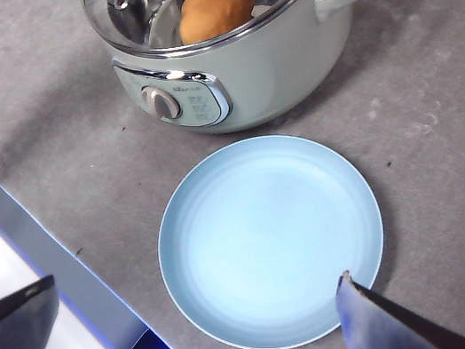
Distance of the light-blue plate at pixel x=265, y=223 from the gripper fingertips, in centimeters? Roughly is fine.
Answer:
26cm
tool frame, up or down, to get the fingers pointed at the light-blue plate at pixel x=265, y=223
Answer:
down
